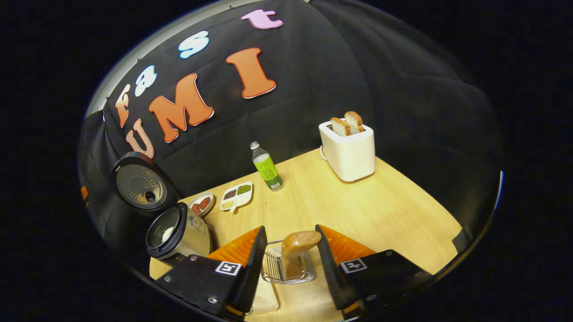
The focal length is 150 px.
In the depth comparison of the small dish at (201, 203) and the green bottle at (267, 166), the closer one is the green bottle.
